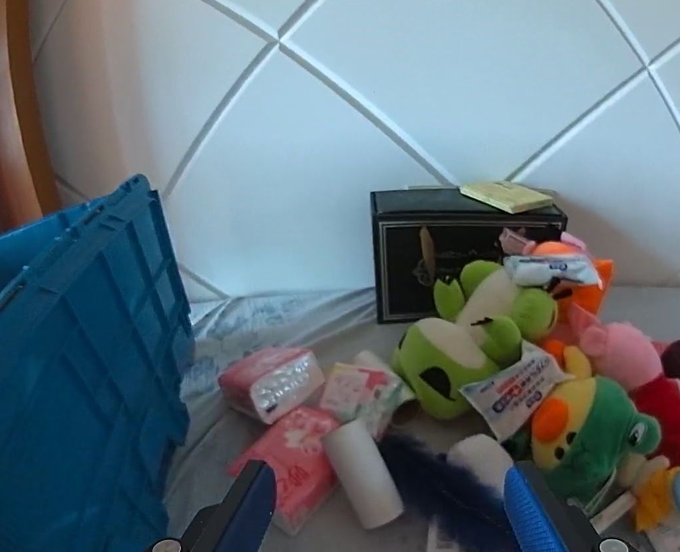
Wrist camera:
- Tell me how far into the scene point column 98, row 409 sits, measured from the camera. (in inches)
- 9.5 inches
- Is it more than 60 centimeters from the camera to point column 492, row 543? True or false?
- false
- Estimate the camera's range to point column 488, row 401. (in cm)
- 38.2 centimeters
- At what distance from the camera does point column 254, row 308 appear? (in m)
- 0.723 meters
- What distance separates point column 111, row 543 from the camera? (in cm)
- 20.2 centimeters
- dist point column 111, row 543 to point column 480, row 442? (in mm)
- 339 millimeters
